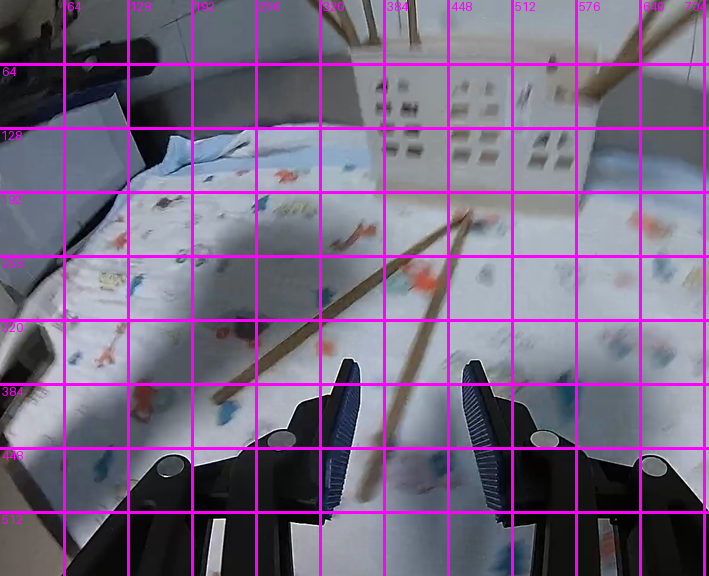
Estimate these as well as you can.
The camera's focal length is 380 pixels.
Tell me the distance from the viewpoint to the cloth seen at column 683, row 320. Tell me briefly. About 188 mm from the camera.
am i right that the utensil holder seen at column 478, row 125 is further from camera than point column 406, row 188 No.
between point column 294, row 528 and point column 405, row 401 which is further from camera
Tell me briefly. Probably point column 405, row 401.
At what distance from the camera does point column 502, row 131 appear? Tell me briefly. Approximately 247 mm.
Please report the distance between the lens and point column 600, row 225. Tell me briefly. Roughly 268 mm from the viewpoint.
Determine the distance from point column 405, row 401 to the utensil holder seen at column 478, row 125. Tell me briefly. It's about 202 mm.
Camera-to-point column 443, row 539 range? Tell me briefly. Roughly 148 mm from the viewpoint.
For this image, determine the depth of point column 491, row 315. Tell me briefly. 231 mm from the camera.
